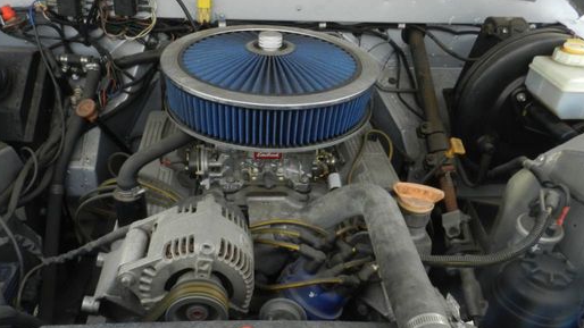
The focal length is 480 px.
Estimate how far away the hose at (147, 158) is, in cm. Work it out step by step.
Endpoints: (116, 185), (182, 131)
True size: about 13.8 cm
Size in pixels = sqrt((182 - 116)^2 + (185 - 131)^2) = 85 px
Distance from the camera = focal length * true size / size in pixels = 480 * 13.8 / 85 = 77.9 cm
